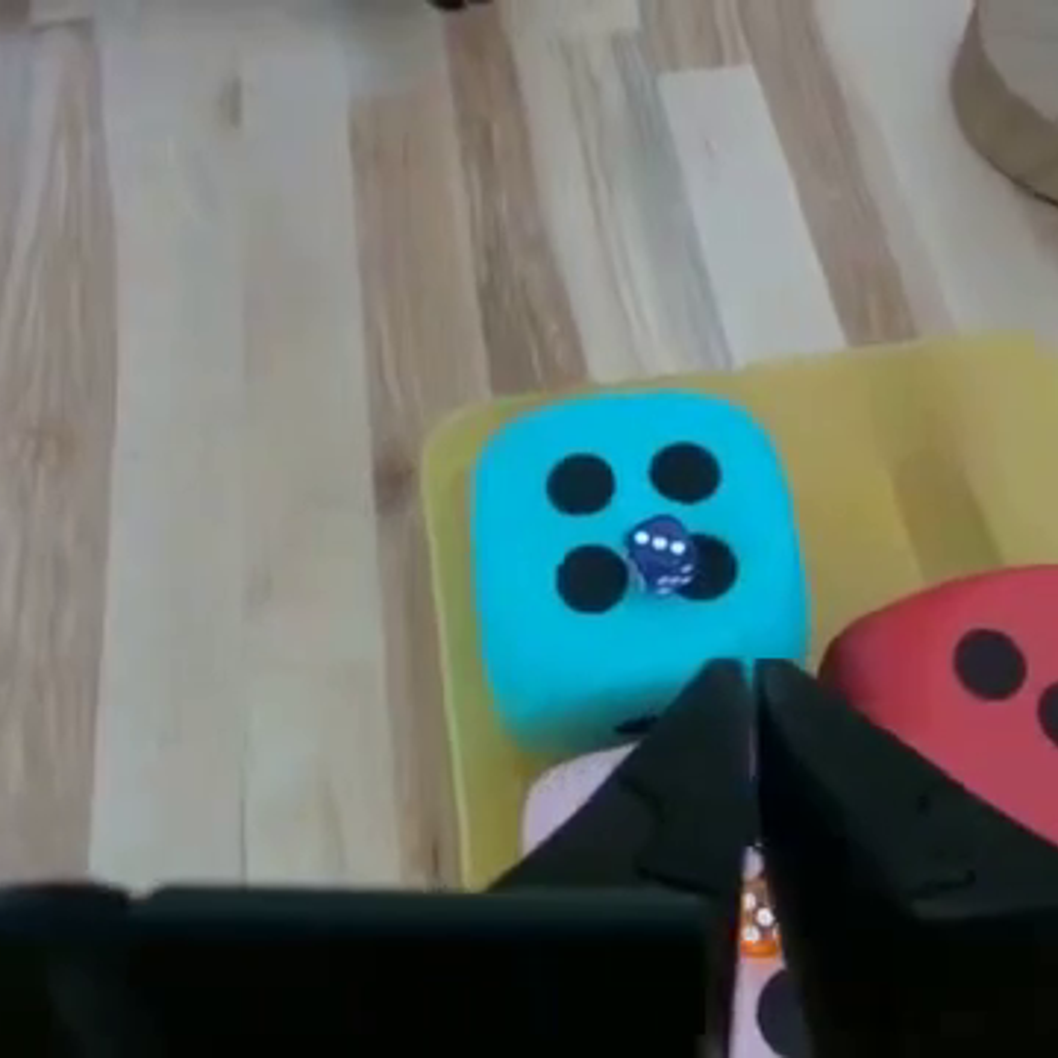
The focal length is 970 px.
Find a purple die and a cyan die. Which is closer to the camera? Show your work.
Purple die: at (662, 548), depth ≈ 21.5 cm
Cyan die: at (609, 459), depth ≈ 24.0 cm
Compare the depths: 21.5 < 24.0
Closer: purple die
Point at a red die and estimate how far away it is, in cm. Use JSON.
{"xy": [1027, 671], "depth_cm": 21.9}
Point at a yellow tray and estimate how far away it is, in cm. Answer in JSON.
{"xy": [941, 451], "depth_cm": 33.9}
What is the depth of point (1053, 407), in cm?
34.8
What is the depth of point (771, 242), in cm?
37.7
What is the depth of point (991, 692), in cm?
21.7
